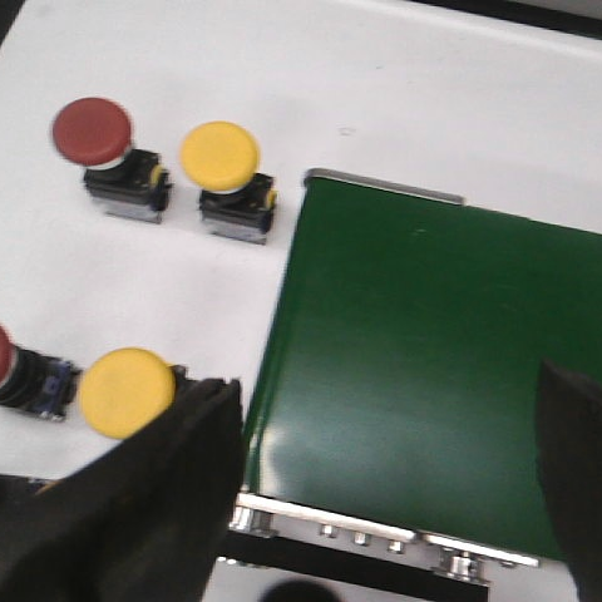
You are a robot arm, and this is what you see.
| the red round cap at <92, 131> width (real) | 0.04m |
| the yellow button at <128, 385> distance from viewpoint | 0.26m |
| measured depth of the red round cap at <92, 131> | 0.30m |
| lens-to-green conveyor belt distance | 0.28m |
